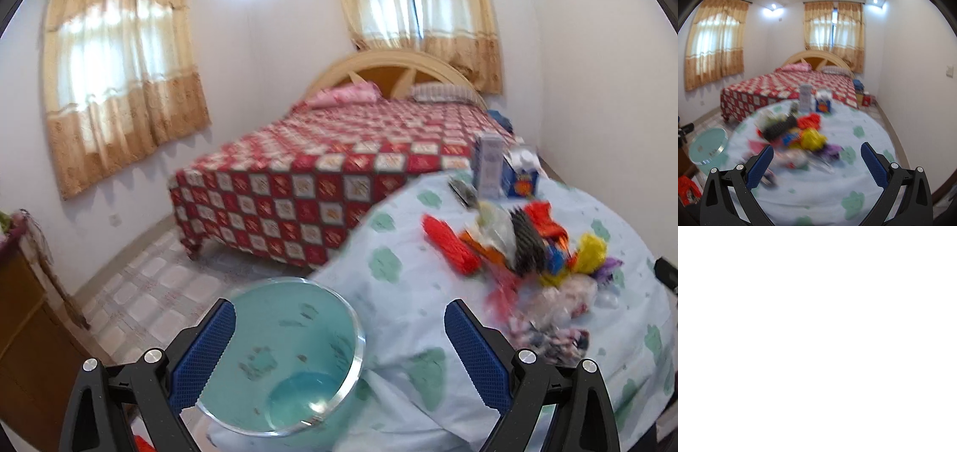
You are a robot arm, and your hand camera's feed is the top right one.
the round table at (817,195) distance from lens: 0.15 metres
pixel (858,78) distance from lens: 2.37 metres
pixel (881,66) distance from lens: 2.06 metres
